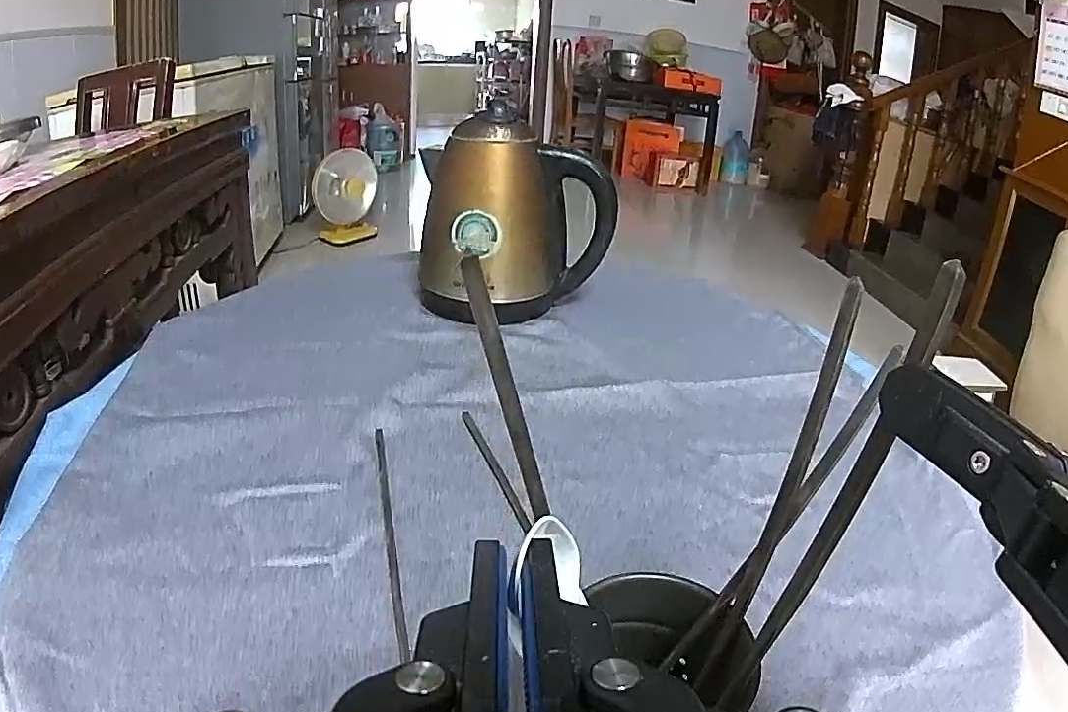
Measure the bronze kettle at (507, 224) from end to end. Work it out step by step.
Actual size ≈ 21.8 cm
Edges: (445, 316), (559, 148)
Apparent size = sqrt((559 - 445)^2 + (316 - 148)^2) = 203 px
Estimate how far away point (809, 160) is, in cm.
414.5
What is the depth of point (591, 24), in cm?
400.6
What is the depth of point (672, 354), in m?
0.609
